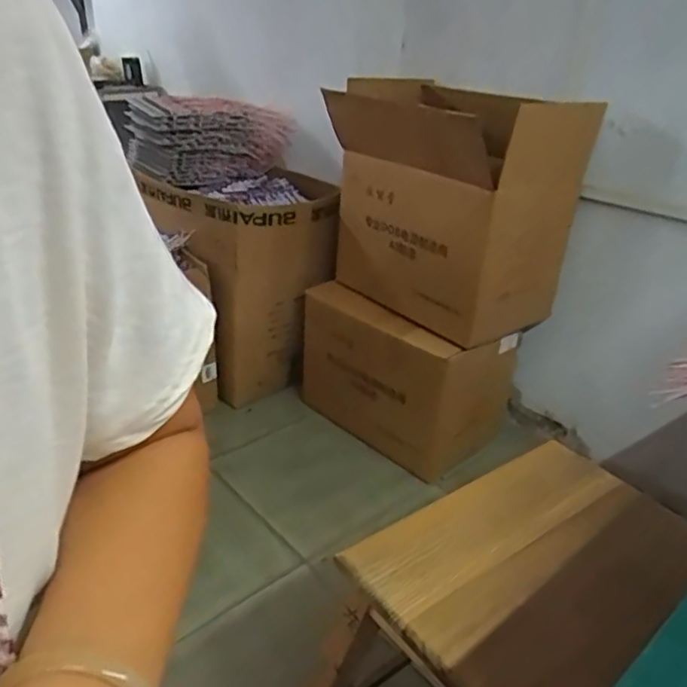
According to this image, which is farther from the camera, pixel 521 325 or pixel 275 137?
pixel 275 137

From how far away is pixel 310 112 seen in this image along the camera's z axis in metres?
1.702

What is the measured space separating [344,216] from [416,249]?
258 millimetres

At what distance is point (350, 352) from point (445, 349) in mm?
299

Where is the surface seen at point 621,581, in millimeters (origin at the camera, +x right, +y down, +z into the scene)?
(259, 221, 559)

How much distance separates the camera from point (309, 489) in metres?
1.401

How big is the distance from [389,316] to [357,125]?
443mm

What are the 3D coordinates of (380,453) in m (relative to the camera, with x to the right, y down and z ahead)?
(0.091, 0.272, 1.487)

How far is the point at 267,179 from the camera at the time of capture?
1.722 metres

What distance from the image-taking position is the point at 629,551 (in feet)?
1.920

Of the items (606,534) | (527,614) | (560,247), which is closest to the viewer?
(527,614)

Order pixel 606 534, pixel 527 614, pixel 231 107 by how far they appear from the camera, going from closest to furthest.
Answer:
pixel 527 614 → pixel 606 534 → pixel 231 107

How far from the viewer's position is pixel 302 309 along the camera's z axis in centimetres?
163.5

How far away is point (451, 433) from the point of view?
143.5cm

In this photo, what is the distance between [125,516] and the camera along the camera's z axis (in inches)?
11.19

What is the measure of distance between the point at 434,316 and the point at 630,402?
1.530ft

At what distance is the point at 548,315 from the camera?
147.4 centimetres

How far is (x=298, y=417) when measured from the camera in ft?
5.366

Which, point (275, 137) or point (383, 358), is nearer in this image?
point (383, 358)

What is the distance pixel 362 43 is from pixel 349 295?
2.248ft

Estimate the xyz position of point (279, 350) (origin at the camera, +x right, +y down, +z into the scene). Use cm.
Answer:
(-17.8, 2.0, 165.8)

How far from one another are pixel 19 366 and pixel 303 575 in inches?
41.87

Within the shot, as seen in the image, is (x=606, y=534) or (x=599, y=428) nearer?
(x=606, y=534)
